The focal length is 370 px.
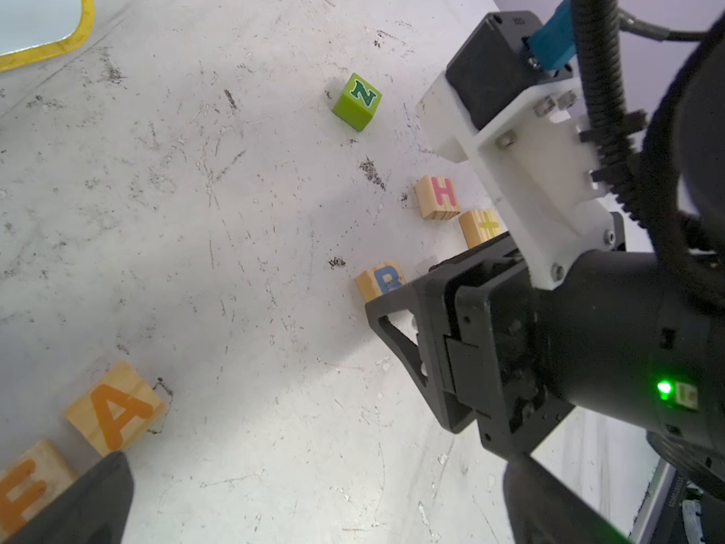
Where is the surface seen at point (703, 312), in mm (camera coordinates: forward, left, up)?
(114, -94, -10)

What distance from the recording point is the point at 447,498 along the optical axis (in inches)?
9.59

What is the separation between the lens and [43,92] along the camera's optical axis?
0.625 ft

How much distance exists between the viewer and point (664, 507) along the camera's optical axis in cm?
34.0

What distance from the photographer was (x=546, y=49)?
0.13 m

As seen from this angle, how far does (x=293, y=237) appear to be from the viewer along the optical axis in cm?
24.4

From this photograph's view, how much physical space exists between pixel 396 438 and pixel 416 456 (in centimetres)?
1.8

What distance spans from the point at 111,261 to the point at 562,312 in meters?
0.21

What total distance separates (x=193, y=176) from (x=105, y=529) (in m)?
0.19

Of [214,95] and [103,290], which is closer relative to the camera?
[103,290]

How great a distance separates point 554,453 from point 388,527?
0.15 meters

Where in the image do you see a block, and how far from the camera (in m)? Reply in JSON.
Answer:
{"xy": [115, 410], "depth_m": 0.155}

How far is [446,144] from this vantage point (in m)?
0.16

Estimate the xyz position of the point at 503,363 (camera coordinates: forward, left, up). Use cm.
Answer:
(13.7, -4.8, -3.0)

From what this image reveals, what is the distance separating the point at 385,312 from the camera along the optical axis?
8.11 inches

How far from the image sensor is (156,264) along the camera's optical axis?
195 millimetres

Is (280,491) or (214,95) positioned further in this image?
(214,95)

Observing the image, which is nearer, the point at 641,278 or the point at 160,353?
the point at 641,278
